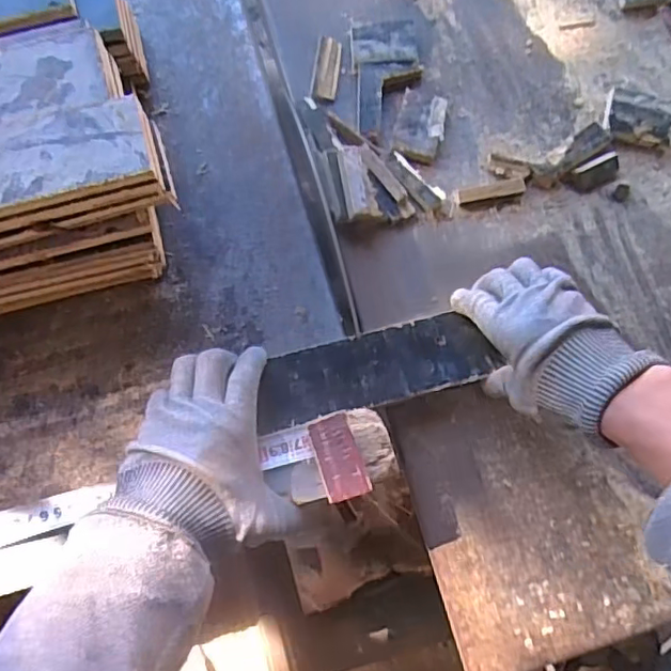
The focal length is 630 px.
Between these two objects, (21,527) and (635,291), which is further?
(635,291)

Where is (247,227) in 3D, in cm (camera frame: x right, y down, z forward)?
(-7.9, -9.7, 56.4)

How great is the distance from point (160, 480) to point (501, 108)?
451 mm

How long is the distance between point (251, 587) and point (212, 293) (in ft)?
0.85

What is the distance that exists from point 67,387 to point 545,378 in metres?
0.39

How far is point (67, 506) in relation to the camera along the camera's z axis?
0.46 metres

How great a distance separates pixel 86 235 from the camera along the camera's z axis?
46.7 centimetres

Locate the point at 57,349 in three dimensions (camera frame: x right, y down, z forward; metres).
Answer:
(-0.239, 0.012, 0.541)

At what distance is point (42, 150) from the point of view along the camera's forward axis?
43.3cm

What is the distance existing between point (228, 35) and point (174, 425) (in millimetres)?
384

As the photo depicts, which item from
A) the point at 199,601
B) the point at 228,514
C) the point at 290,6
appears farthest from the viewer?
the point at 290,6

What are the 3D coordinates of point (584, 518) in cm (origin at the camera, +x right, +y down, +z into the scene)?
(20.5, 15.0, 51.8)

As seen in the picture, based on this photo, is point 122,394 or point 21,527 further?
point 122,394

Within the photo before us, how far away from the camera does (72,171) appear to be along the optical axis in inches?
16.82

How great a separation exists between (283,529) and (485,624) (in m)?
0.19

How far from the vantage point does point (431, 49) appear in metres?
0.61

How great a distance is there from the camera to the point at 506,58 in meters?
0.61

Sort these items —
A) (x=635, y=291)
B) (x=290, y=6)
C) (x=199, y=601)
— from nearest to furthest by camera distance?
(x=199, y=601) < (x=635, y=291) < (x=290, y=6)

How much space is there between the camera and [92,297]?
1.800ft

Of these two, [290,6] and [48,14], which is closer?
[48,14]

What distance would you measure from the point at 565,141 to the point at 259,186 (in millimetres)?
285

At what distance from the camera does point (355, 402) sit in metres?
0.51

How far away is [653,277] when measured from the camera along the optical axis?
0.56m
